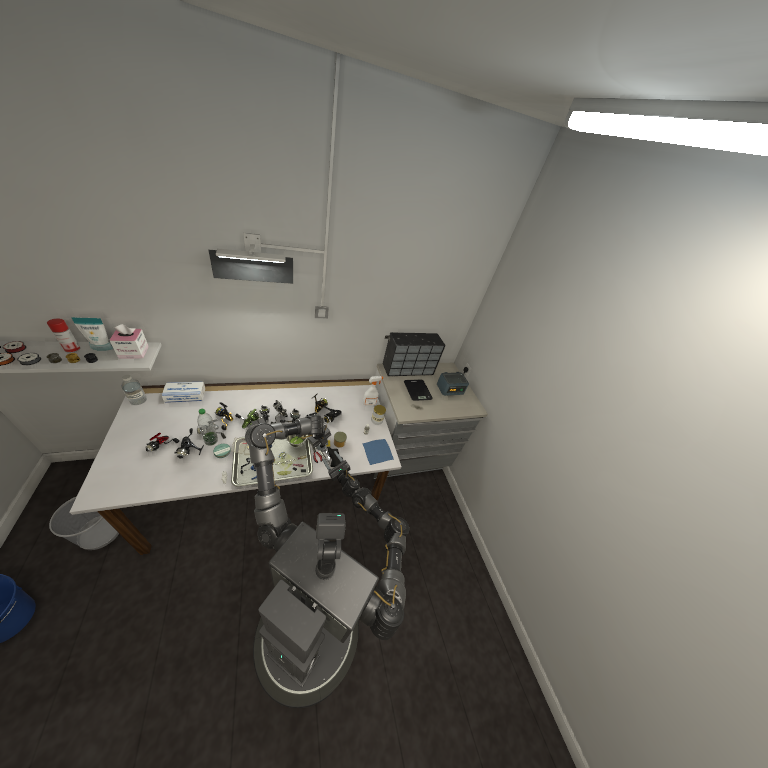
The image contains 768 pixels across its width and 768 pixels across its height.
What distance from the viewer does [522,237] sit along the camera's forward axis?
71.49 inches

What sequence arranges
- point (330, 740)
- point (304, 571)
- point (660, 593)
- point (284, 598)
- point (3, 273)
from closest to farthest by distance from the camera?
1. point (284, 598)
2. point (304, 571)
3. point (660, 593)
4. point (3, 273)
5. point (330, 740)

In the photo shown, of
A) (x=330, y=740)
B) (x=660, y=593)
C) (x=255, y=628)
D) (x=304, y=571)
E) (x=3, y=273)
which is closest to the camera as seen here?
(x=304, y=571)

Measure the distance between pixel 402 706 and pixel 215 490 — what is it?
1572 mm

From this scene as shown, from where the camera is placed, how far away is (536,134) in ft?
5.060

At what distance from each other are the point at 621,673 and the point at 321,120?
2.853 m

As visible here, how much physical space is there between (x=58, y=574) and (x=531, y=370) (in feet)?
10.092

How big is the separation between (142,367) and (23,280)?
0.605 metres

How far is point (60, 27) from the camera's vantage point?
968 millimetres

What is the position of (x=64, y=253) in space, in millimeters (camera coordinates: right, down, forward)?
(-1497, -612, 1373)

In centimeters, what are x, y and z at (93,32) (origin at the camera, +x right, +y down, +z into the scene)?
(-98.2, -118.9, 99.1)

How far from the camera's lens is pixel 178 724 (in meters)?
1.426

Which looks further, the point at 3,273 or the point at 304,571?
the point at 3,273

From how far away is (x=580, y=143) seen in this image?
1.450 m

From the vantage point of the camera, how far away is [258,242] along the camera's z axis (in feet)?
5.054

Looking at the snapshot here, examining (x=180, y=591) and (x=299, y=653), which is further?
(x=180, y=591)

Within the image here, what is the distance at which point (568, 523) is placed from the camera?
158.7 cm

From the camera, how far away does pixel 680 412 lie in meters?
1.120

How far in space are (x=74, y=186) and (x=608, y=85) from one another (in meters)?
1.906

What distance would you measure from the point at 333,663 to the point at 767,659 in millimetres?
1684

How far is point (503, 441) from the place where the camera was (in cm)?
203.9

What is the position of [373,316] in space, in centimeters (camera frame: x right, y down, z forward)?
(-7.4, -47.3, 205.1)

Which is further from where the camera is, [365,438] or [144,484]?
[365,438]
